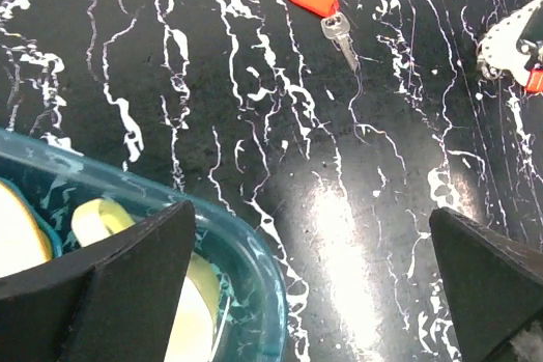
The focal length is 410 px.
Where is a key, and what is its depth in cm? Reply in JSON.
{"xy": [336, 26], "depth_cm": 36.2}
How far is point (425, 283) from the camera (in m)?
0.356
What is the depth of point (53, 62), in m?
0.320
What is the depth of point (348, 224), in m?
0.349
